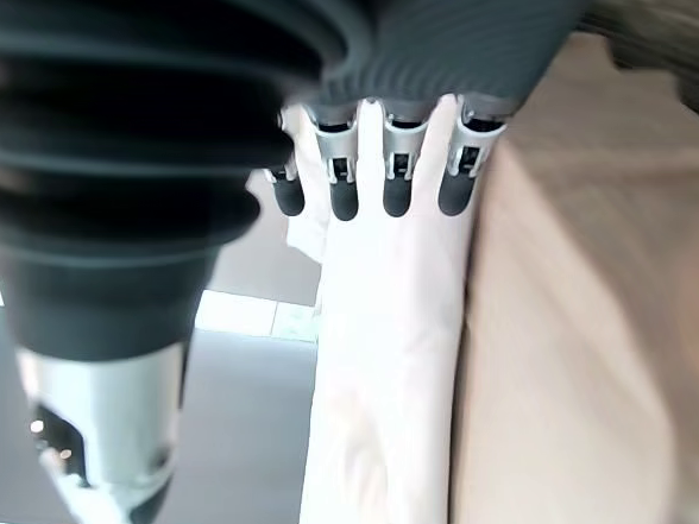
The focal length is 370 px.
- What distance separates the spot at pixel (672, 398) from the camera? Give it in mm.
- About 173mm from the camera.
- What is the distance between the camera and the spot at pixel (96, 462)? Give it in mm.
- The camera is 71mm from the spot at pixel (96, 462).
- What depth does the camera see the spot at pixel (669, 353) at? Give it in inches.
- That's 7.4in.
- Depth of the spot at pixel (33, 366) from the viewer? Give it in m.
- 0.062m or so.
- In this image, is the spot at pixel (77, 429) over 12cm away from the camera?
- no
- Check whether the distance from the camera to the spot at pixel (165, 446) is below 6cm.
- no
